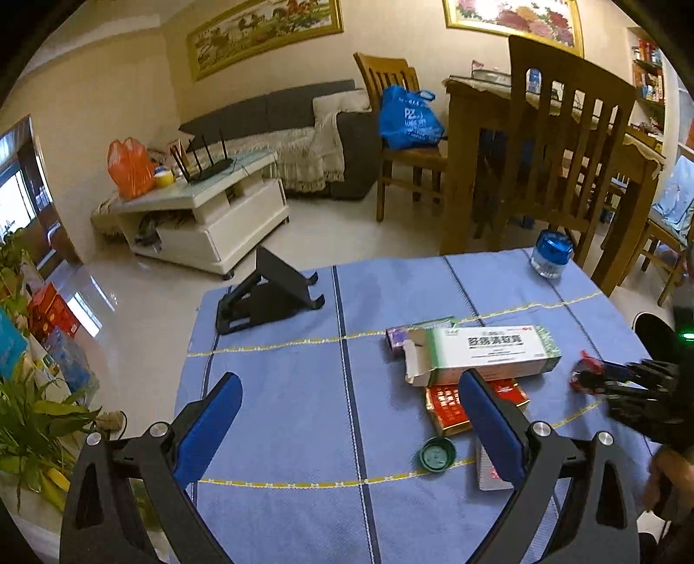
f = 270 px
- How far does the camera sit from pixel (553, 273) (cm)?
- Around 31.5 centimeters.
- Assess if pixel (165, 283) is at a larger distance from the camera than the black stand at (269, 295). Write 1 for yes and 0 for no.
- 1
